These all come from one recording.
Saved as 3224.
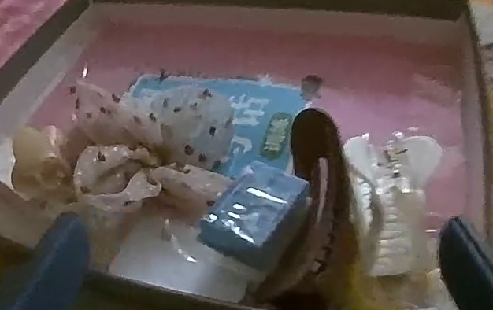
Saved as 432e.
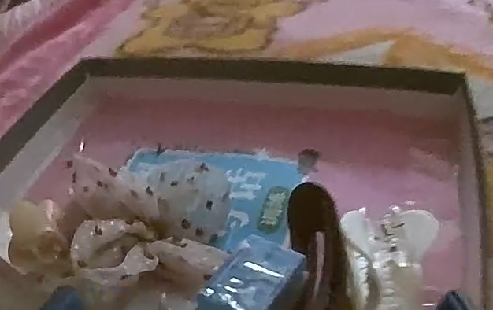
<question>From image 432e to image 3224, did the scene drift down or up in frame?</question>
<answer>Up.</answer>
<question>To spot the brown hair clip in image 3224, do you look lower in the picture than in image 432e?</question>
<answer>No.</answer>
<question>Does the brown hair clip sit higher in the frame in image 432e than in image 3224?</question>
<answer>No.</answer>
